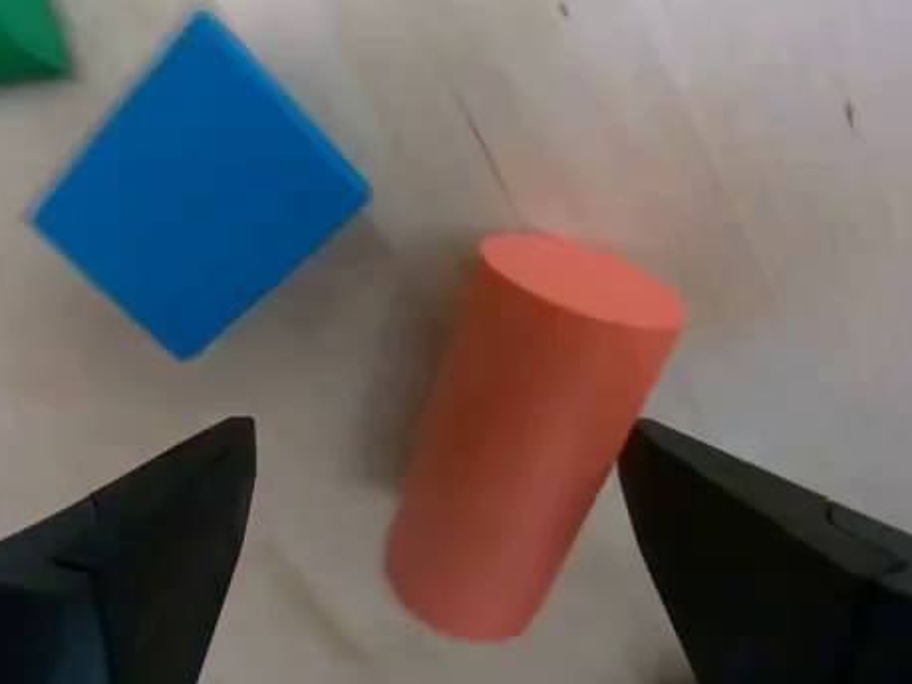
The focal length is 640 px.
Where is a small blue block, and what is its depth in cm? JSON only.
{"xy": [211, 187], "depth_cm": 7.8}
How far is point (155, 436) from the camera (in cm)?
12.4
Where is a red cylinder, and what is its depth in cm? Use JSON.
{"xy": [561, 346], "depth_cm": 7.4}
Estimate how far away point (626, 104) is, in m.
0.09
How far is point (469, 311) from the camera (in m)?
0.09
